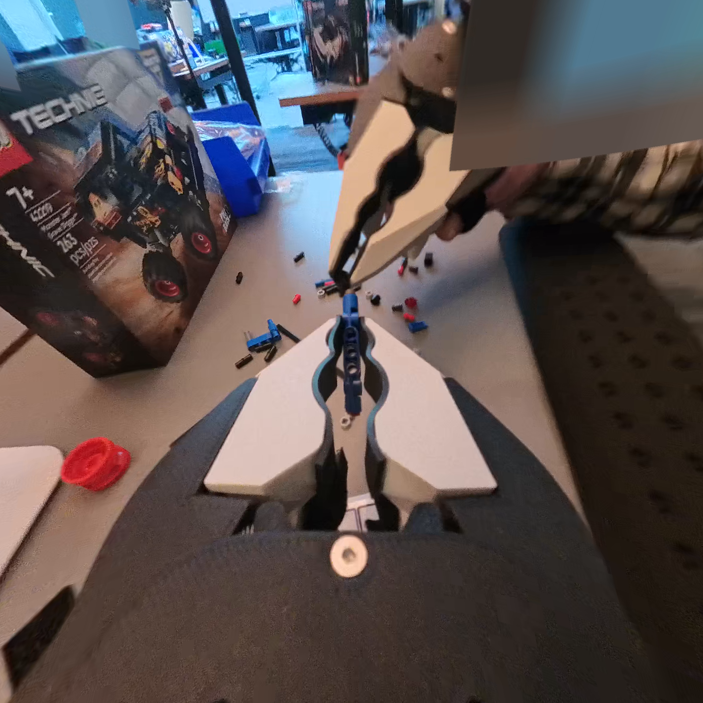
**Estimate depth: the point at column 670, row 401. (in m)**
0.17 metres

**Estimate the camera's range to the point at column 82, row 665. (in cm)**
4 centimetres

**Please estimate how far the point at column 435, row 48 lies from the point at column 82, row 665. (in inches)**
10 inches

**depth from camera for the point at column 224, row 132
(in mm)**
459 millimetres

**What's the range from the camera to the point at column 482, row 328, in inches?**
10 inches

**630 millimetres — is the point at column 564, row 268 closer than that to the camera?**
Yes

